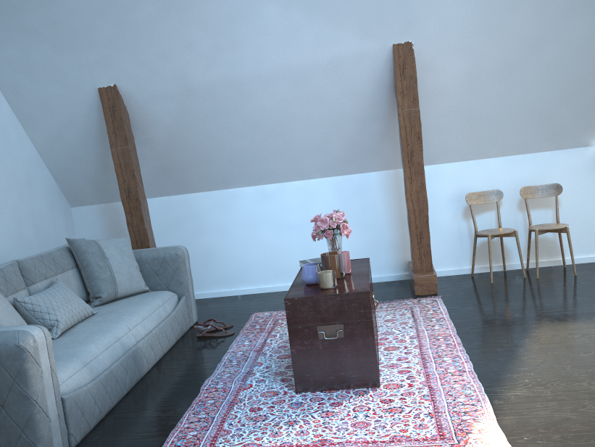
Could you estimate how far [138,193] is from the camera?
16.6 ft

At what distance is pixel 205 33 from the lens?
451cm

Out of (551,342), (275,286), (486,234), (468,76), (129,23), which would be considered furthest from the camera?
(275,286)

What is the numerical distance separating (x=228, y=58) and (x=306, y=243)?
1772 millimetres

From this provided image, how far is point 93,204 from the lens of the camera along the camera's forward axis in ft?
19.0

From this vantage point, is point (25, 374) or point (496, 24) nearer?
point (25, 374)

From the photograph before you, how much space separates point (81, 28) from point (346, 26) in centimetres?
186

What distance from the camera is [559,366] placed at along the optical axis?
3.20m

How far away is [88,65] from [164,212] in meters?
1.52

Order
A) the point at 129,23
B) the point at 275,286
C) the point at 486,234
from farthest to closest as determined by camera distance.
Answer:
the point at 275,286
the point at 486,234
the point at 129,23

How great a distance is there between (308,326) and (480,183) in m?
2.78

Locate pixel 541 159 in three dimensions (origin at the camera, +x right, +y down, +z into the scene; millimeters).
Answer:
(2001, -526, 5319)

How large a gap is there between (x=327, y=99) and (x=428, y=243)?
4.44ft

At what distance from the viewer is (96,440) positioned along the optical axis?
2949 millimetres

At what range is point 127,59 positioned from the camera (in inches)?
184

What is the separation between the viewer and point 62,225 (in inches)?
221

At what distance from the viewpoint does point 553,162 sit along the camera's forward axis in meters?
5.32

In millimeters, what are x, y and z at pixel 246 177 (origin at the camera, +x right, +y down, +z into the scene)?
(-444, -397, 5530)

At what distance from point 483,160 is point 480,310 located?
1543 mm

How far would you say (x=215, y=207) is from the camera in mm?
5671

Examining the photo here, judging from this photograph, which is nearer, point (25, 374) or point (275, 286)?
point (25, 374)

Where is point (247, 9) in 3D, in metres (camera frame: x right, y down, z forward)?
(-0.34, -1.46, 4.37)

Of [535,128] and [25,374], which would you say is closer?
[25,374]
